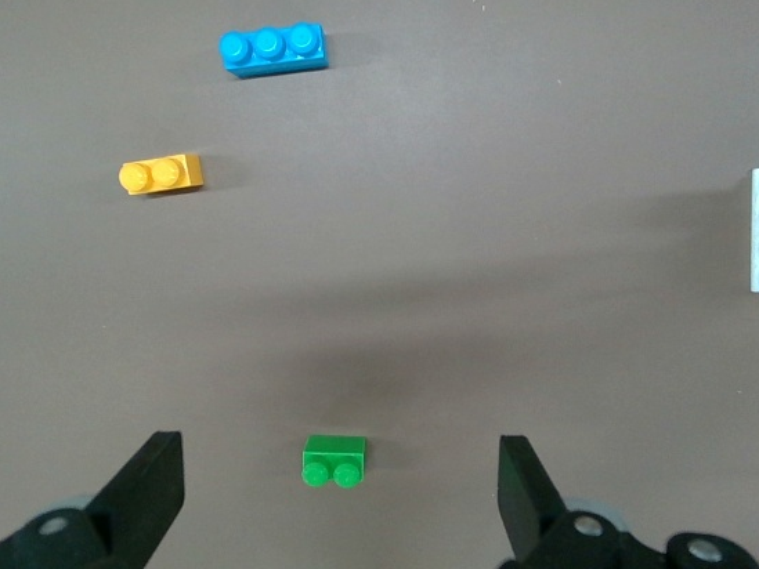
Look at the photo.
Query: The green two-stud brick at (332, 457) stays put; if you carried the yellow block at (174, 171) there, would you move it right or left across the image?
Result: Right.
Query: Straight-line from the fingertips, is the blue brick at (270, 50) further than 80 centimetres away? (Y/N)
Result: N.
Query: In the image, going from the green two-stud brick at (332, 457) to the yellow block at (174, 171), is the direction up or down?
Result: Up.
